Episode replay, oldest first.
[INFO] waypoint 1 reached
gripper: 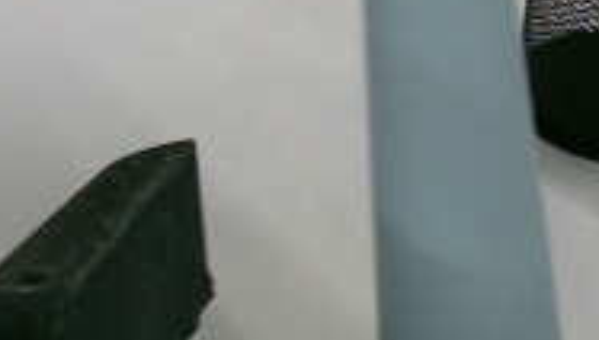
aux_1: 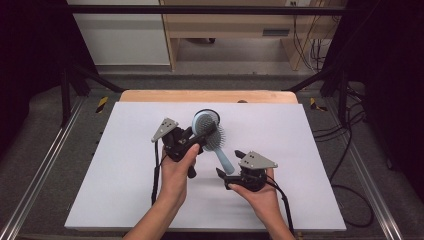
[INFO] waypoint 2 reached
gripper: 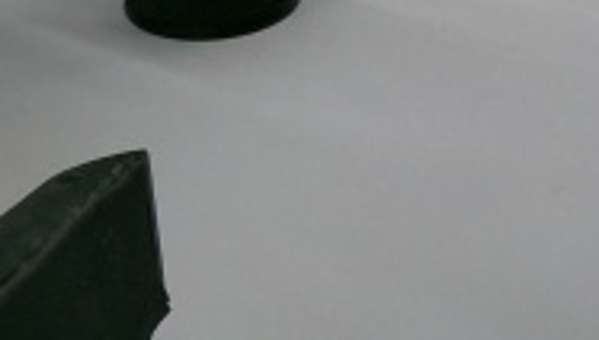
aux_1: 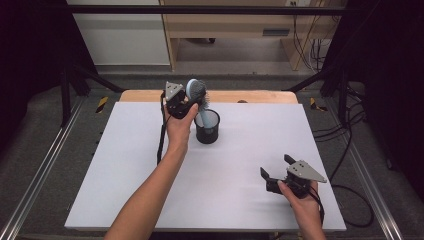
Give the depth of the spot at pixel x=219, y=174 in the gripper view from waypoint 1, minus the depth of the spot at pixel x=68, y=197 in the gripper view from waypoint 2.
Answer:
17.7 centimeters.
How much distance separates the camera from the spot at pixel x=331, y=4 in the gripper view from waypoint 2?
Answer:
33.6 centimeters.
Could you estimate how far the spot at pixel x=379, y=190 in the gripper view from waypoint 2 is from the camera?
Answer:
23.1 centimeters.
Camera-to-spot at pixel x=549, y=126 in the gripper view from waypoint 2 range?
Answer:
25.1 centimeters.
